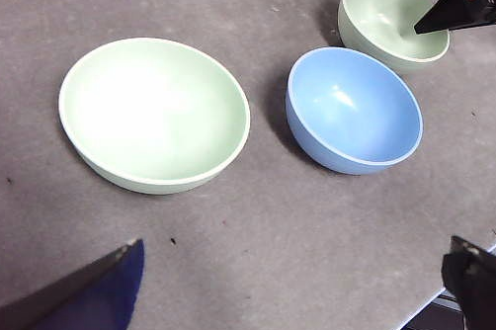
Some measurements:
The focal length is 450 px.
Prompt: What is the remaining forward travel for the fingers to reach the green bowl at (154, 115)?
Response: roughly 26.6 cm

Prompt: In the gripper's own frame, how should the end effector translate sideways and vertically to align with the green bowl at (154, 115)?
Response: left by 12.4 cm, then down by 2.6 cm

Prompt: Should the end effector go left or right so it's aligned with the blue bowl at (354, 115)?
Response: right

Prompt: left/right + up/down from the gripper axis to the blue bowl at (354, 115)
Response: right by 6.0 cm, then down by 4.7 cm

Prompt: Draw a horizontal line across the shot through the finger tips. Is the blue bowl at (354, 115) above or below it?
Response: above

